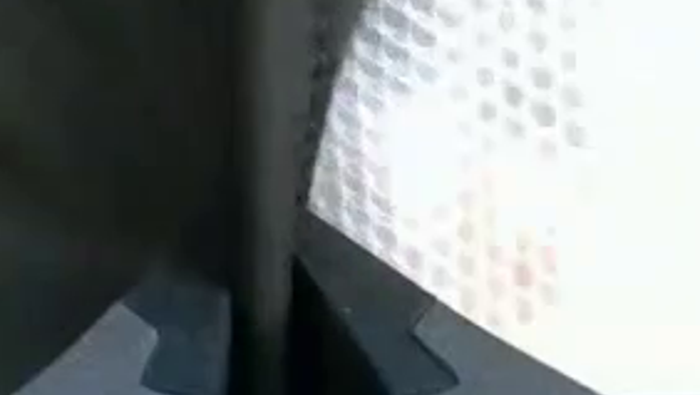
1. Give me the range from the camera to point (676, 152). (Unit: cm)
I'd estimate 17 cm.
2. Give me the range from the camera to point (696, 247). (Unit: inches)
It's about 7 in away.
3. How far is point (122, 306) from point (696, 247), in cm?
Roughly 13 cm in a straight line.
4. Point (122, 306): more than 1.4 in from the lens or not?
Yes
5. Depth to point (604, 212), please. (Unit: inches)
The camera is 7 in from point (604, 212).
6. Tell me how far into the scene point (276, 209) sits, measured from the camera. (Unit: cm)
The camera is 10 cm from point (276, 209).
